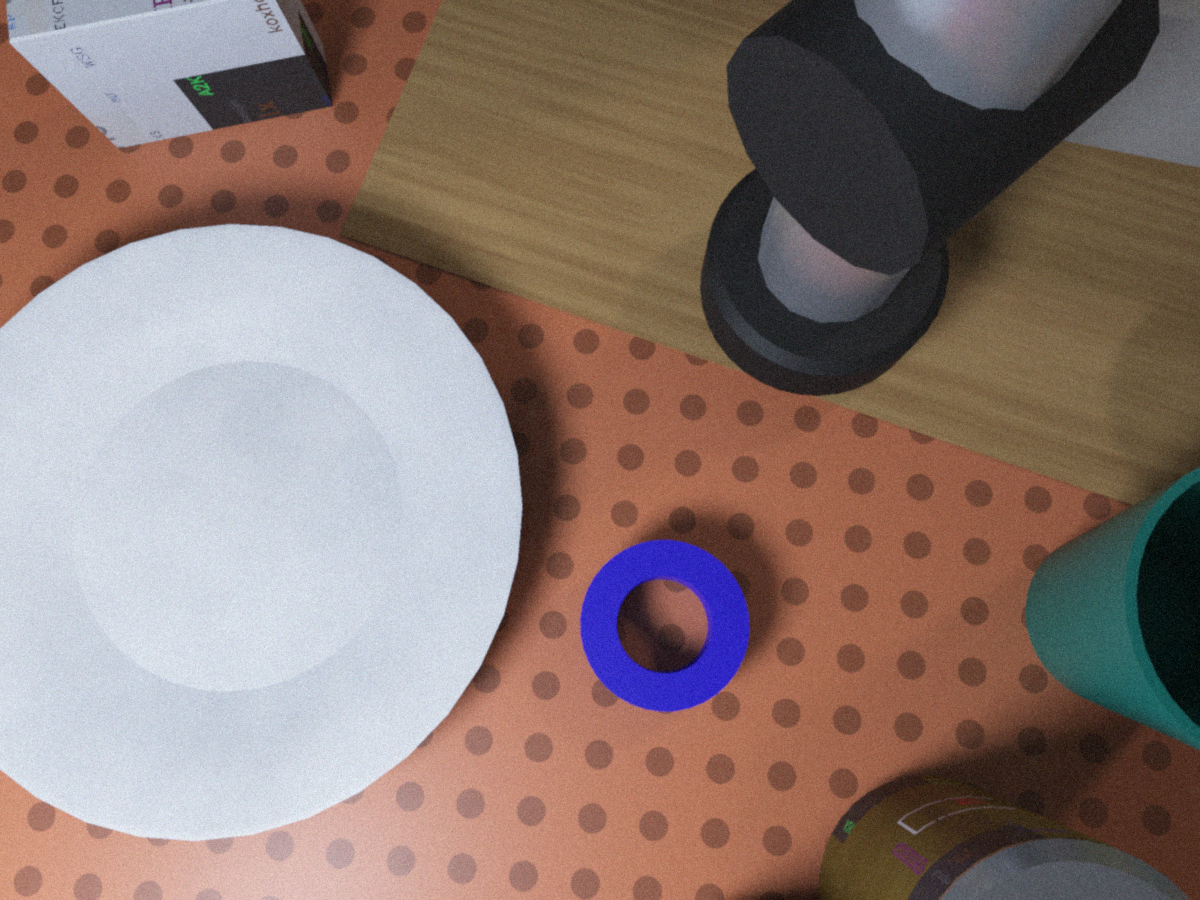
- What's the z-distance of the plate at <240, 530> from the camera in mm?
- ~343 millimeters
- What's the z-distance of the spot at pixel <391, 309> from the camera in mm?
- ~341 millimeters
- What's the z-distance of the spot at pixel <270, 763> from the camera in mm?
- ~316 millimeters
- What's the z-distance of the spot at pixel <1174, 689> from the camera in mm?
- ~320 millimeters
- What's the z-distance of the spot at pixel <1004, 813> from the camera in mm?
- ~253 millimeters
- What's the z-distance of the spot at pixel <578, 204> from the camera in mm?
- ~367 millimeters
